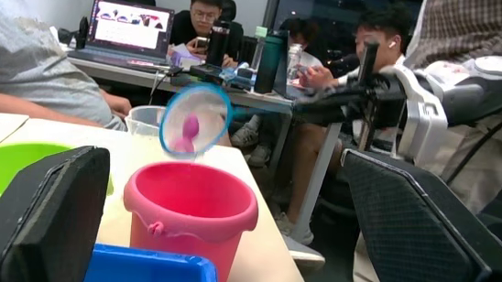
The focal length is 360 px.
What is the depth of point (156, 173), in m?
0.348
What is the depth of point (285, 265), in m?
0.406
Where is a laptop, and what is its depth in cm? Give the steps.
Position in the image: (129, 34)
Opposite edges: (89, 28), (168, 42)
Size in pixels = sqrt((168 - 89)**2 + (42 - 28)**2) = 80 px
Real size ~ 33.2 cm
Distance from the camera = focal length * real size / size in pixels = 360 * 33.2 / 80 = 149.4 cm
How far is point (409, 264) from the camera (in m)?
0.071
